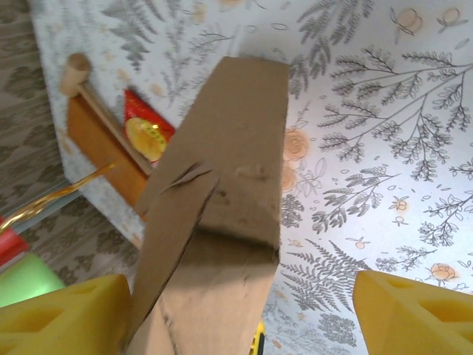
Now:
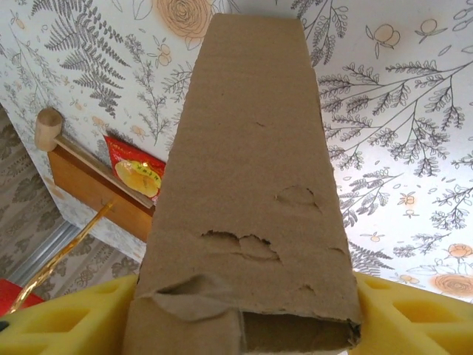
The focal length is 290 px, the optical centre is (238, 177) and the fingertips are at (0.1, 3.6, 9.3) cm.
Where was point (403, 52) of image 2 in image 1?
[421, 41]
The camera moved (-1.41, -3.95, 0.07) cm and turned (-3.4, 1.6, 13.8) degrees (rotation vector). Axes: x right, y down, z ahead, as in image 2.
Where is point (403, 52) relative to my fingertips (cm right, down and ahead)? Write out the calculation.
Match in image 1: (421, 41)
Lens distortion: small
With the camera's turn undone = (421, 41) rotated by (3.4, -1.6, -13.8) degrees = (376, -18)
Disparity in y = -18 - 52 = -70 px
Pixels from centre = -18 - 177 = -195 px
Depth = (focal length · move down - pixels from centre · move ahead) / disparity = (290 · (-3.95) - (-195) · 0.07) / (-70) = (-1145.5 - (-13.65)) / (-70) = -1131.85 / (-70) = 16.2 cm
Right of the camera = (x - centre x) · depth / focal length = (403 - 238) · 16.2 / 290 = 9.2 cm
Down from the camera = (y - centre y) · depth / focal length = (52 - 177) · 16.2 / 290 = -7.0 cm
From the fingertips = (right, down, depth) - fingertips = (9.2, -7.0, 16.2) - (0.1, 3.6, 9.3) = (9.1, -10.6, 6.9) cm
Between the fingers? no
